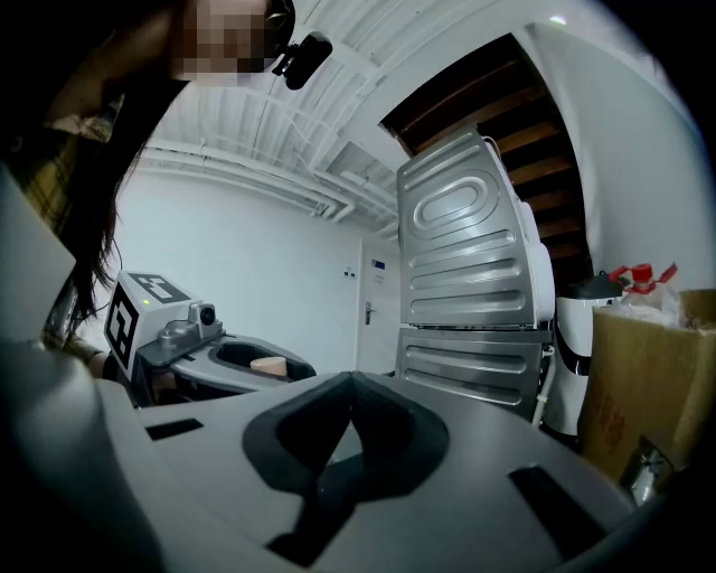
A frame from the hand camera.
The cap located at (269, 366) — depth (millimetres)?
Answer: 122
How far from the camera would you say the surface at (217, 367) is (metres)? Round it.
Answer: 0.10
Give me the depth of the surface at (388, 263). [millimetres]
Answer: 2706
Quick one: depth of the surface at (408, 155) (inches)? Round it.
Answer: 47
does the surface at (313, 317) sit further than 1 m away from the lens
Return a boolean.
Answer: True
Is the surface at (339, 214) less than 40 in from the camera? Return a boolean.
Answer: False
